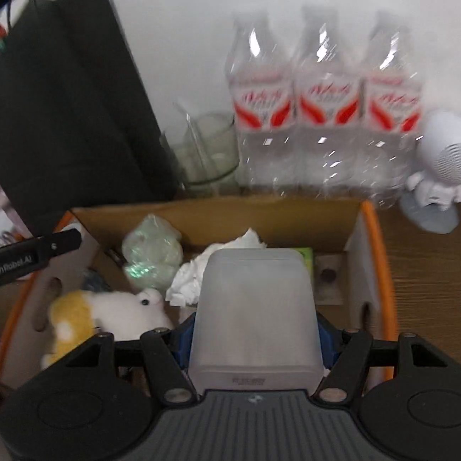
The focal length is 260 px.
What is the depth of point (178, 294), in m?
0.23
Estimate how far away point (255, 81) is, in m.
0.20
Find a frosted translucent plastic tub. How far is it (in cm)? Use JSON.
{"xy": [238, 357], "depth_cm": 9.4}
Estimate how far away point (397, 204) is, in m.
0.29
